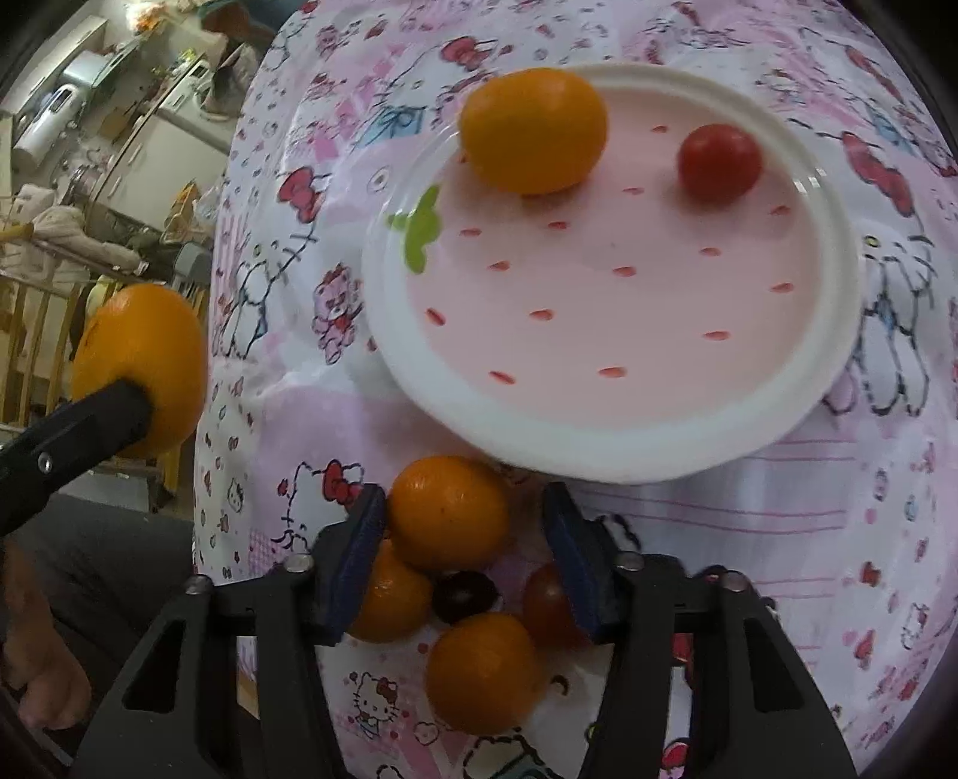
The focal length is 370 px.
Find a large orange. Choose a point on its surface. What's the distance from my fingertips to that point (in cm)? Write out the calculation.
Where the fingertips would meet: at (467, 501), depth ~ 12.9 cm
Large orange: at (447, 504), depth ~ 10.5 cm
Ahead = object depth - fingertip depth = 10.5 - 12.9 = -2.4 cm
Right of the fingertips ~ -0.6 cm
Down from the fingertips ~ -0.6 cm
Total distance = sqrt(ahead**2 + right**2 + down**2) = sqrt((-2.4)**2 + (-0.6)**2 + (-0.6)**2) = 2.5 cm
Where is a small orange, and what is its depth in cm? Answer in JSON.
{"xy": [533, 130], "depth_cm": 11.0}
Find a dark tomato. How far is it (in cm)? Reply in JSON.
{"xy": [719, 160], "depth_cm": 9.0}
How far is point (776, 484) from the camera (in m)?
0.082
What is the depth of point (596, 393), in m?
0.115
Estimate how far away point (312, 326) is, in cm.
18.2
